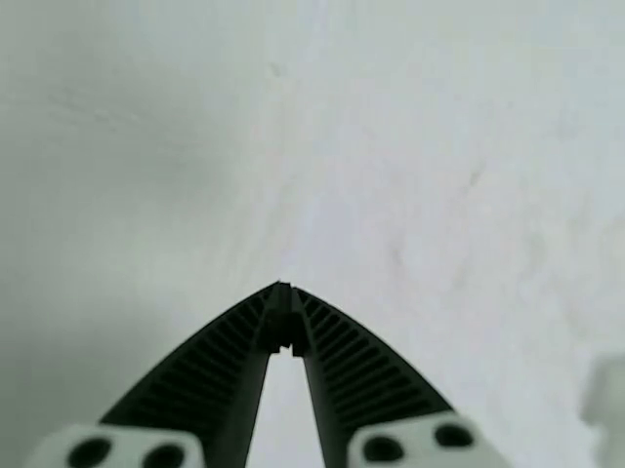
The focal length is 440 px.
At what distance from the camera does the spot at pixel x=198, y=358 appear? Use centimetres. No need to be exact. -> 10 cm.
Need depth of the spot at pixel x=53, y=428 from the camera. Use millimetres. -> It's 202 mm away.
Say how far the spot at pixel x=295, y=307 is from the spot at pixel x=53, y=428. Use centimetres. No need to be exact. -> 16 cm or so.
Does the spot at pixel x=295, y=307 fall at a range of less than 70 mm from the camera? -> No.
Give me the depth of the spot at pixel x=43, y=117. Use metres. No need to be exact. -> About 0.19 m.
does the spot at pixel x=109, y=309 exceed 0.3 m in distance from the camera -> No.
